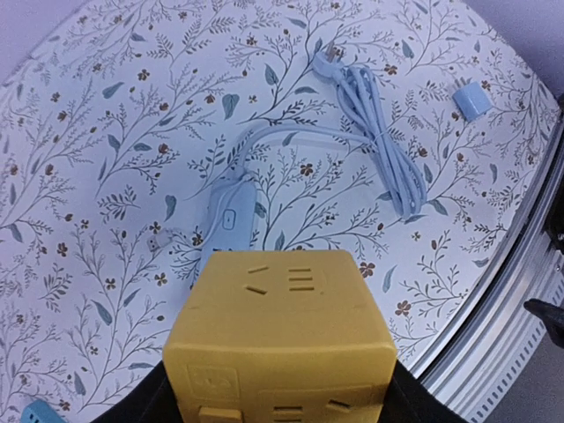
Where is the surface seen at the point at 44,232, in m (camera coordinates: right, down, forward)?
(-0.291, 0.031, 0.294)

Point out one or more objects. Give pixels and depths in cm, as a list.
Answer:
- yellow plug block (280, 339): 6.5 cm

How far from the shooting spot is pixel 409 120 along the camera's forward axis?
13.05 inches

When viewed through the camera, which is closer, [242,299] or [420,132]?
[242,299]

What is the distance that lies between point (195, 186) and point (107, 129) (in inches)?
5.53

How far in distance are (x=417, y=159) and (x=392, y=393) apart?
0.310 meters

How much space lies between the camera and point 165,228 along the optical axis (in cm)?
30.2

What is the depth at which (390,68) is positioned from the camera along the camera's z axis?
13.48 inches

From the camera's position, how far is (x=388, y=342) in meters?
0.063

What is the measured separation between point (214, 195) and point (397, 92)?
25.2cm

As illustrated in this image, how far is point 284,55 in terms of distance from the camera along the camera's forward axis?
33.8cm

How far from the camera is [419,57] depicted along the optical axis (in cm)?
34.8

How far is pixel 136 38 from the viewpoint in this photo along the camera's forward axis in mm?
338

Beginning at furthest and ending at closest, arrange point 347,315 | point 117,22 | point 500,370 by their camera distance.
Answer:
1. point 117,22
2. point 500,370
3. point 347,315

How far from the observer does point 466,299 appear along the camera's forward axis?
30.1 centimetres

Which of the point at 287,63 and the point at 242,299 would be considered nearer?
the point at 242,299

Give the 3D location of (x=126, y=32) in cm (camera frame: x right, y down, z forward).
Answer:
(-21.6, -24.8, 34.0)

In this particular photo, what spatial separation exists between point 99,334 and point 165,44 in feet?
1.204
